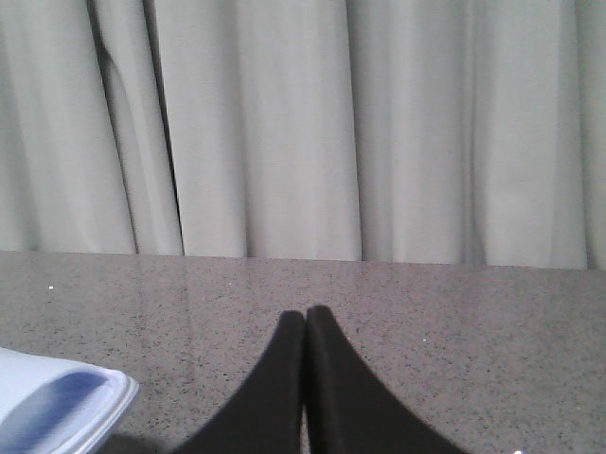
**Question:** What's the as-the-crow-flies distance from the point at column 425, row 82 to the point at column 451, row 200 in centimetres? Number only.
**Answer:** 15.4

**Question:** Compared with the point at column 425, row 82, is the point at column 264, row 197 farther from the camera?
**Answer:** Yes

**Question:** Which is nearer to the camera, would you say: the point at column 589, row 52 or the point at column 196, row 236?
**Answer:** point at column 589, row 52

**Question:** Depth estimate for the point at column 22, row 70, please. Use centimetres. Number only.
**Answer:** 66.8

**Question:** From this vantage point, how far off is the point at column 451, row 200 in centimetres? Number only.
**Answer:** 61.0

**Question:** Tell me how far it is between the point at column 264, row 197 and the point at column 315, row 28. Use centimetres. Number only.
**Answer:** 23.4

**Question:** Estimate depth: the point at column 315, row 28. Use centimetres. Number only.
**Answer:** 56.9

